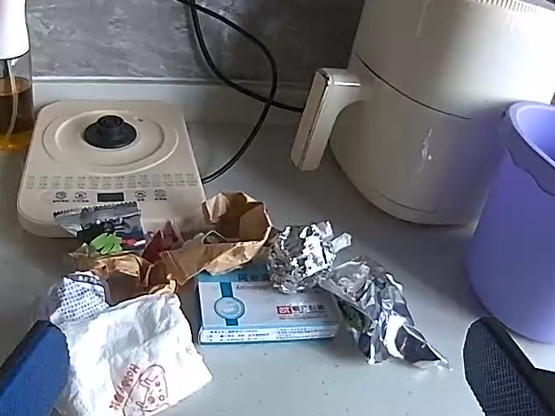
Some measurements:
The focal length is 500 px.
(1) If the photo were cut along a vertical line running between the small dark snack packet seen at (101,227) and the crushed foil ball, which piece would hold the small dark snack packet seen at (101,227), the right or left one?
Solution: left
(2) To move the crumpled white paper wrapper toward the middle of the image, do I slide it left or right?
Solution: right
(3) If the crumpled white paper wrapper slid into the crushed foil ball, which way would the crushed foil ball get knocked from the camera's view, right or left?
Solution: right
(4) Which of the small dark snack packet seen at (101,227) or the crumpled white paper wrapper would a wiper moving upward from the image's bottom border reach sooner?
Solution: the crumpled white paper wrapper
